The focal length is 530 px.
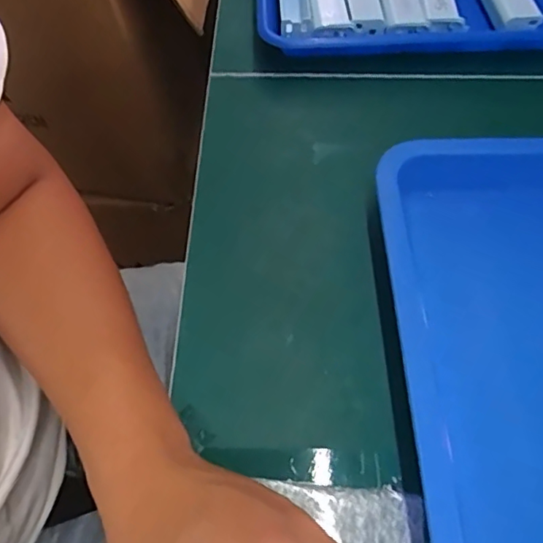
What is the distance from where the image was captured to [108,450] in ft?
0.820

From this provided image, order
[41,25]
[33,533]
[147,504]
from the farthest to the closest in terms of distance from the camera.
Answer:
[41,25]
[33,533]
[147,504]

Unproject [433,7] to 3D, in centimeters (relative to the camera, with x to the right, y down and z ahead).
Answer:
(13.8, -22.4, 44.1)

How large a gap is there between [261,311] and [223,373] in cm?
4.5

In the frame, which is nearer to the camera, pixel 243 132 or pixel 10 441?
pixel 10 441

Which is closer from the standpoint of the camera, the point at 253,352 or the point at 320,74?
the point at 253,352

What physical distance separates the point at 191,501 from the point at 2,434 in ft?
0.553

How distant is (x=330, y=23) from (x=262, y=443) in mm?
343

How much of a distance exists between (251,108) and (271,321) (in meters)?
0.193

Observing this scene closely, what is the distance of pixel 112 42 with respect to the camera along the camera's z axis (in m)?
0.490

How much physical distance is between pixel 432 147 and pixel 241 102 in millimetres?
161

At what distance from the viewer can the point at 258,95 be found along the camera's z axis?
442 millimetres

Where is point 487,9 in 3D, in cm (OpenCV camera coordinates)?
(20.5, -24.8, 49.4)

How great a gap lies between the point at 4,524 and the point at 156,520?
164 mm

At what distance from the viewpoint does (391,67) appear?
17.46 inches

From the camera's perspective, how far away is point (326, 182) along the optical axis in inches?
15.27

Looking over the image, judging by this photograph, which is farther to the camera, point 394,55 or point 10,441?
point 394,55

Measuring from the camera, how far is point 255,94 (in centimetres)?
44.2

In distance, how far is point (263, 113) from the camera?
428 millimetres

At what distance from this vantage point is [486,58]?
0.445 meters

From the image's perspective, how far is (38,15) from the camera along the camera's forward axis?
18.74 inches

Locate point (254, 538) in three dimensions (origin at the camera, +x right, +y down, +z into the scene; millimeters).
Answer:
(-7, 99, 204)

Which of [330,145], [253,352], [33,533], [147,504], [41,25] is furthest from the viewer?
[41,25]
